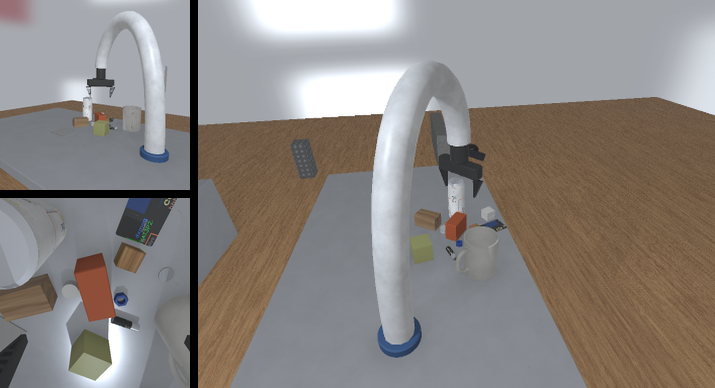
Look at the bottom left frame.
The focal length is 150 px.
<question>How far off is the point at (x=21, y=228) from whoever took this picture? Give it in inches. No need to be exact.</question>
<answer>That's 3in.</answer>
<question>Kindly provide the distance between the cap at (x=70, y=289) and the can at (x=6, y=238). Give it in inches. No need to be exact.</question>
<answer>About 6in apart.</answer>
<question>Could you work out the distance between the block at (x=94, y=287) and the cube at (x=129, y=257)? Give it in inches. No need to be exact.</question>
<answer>They're about 2in apart.</answer>
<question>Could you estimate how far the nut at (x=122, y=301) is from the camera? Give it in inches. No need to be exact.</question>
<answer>Somewhere near 10in.</answer>
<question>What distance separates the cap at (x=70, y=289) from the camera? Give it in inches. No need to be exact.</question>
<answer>Around 9in.</answer>
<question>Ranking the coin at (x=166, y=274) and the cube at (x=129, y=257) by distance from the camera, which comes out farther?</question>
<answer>The coin is further away.</answer>
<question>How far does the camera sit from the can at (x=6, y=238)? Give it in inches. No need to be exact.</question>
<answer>3in.</answer>
